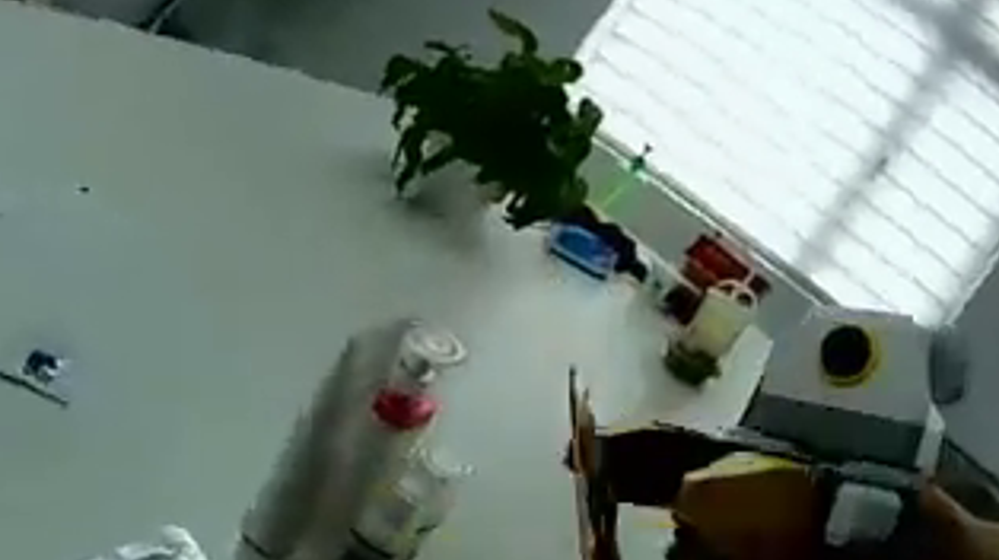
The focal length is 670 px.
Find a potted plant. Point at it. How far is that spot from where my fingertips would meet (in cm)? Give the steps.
Where the fingertips would meet: pixel (556, 529), depth ≈ 12.4 cm
Potted plant: pixel (504, 122), depth ≈ 99.7 cm
Ahead = object depth - fingertip depth = 99.7 - 12.4 = 87.3 cm
Right of the fingertips ≈ -9.7 cm
Down from the fingertips ≈ -27.4 cm
Distance = √(ahead² + right² + down²) = √(87.3² + (-9.7)² + (-27.4)²) = 92.0 cm
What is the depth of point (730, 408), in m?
1.122
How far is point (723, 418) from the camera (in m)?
1.067
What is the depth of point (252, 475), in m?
0.395
